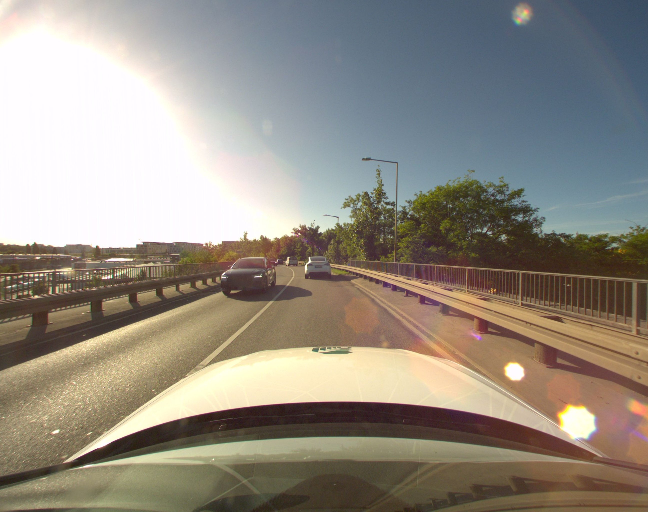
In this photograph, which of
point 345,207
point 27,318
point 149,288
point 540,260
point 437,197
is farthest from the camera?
point 345,207

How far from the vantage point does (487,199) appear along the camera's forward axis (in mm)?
20182

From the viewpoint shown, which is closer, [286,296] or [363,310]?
[363,310]

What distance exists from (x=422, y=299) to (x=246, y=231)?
247ft

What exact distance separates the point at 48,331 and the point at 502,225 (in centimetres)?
2184

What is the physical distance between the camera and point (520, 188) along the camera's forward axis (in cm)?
1901

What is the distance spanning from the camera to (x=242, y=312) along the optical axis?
6.83 meters

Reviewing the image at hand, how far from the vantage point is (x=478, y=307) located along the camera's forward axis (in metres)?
4.15

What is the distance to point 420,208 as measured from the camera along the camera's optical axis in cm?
1905

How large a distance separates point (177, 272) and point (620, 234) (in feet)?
137

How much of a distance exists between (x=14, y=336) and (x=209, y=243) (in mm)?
68175

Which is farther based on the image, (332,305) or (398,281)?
(398,281)

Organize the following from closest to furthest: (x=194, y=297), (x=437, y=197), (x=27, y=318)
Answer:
(x=27, y=318) → (x=194, y=297) → (x=437, y=197)

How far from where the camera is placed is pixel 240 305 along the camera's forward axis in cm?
799

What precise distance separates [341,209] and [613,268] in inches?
1018

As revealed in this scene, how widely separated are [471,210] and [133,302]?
19243mm

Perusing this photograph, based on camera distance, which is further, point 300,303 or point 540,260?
point 540,260

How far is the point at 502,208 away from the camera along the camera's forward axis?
17.9 m

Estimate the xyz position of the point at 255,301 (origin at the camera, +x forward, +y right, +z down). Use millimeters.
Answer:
(8534, -2575, 1622)

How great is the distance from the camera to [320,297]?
29.2 ft

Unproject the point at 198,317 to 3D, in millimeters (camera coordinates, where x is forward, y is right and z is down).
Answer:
(6157, -3296, 1586)

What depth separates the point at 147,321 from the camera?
5.94 meters

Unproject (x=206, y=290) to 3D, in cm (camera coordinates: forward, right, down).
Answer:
(1166, -586, 173)
